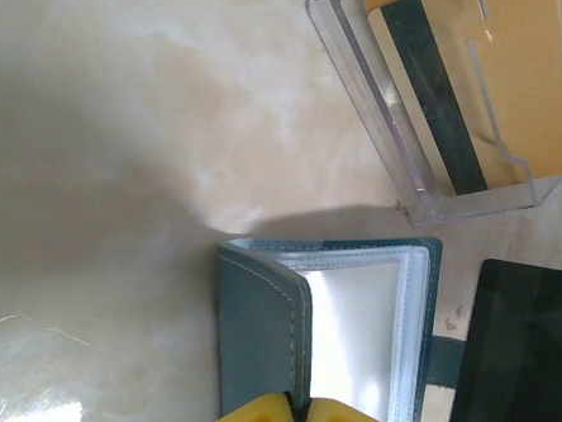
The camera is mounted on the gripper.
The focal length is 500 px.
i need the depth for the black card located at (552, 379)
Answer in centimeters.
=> I'd say 16.2 cm.
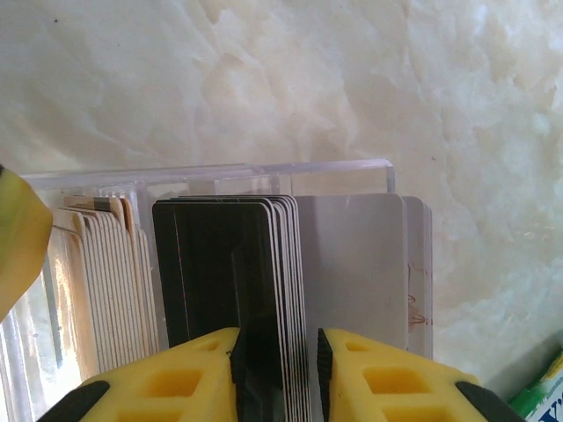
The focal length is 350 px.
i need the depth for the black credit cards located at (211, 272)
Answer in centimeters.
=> I'd say 9.6 cm.
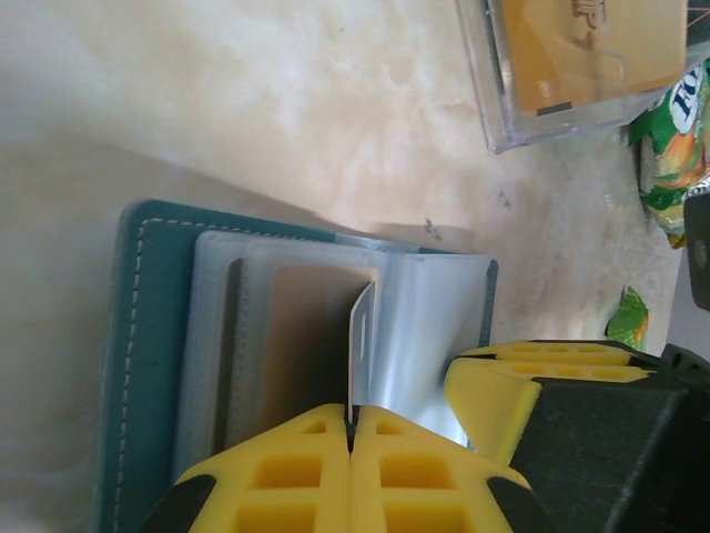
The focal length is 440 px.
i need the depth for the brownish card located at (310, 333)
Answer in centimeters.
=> I'd say 11.1 cm.
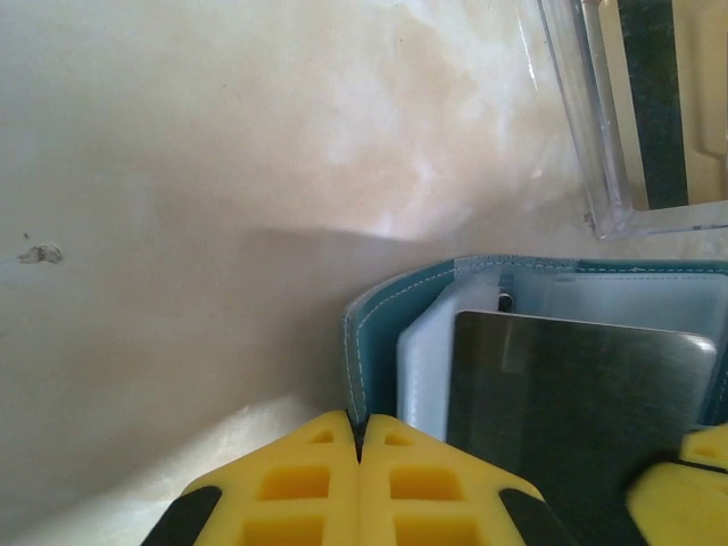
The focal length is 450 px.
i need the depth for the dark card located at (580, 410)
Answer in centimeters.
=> I'd say 10.6 cm.
